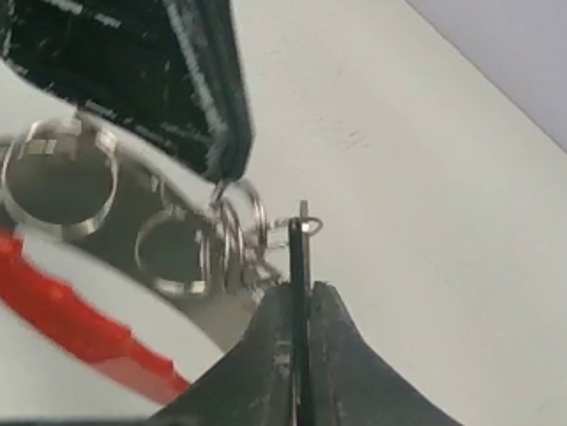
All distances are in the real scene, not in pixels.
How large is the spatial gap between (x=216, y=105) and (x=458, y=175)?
0.593m

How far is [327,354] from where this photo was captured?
0.335 feet

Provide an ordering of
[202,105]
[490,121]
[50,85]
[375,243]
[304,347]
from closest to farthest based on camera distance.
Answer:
[304,347], [202,105], [50,85], [375,243], [490,121]

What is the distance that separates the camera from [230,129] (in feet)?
0.537

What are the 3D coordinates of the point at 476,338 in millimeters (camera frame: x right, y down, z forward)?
(167, 108, 589)

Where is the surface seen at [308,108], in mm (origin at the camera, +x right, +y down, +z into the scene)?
(27, -112, 743)

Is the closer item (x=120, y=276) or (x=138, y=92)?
(x=138, y=92)

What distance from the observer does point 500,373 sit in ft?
1.871

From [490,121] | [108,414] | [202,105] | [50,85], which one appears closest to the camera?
[202,105]

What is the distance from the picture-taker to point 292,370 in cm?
9.9

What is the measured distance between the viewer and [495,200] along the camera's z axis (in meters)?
0.707

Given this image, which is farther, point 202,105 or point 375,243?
point 375,243

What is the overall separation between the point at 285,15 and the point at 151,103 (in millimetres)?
710

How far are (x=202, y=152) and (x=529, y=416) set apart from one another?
0.475 meters

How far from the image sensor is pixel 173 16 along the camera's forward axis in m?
0.165

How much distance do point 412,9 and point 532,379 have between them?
1.767ft

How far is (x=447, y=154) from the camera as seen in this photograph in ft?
2.424

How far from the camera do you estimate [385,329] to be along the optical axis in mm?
578

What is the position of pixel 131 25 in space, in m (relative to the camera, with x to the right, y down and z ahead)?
(-0.039, -0.048, 0.178)

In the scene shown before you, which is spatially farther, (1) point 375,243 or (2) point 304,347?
(1) point 375,243

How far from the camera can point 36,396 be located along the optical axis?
0.485 meters

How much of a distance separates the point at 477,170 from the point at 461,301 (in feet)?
0.588

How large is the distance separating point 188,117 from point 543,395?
0.495 m
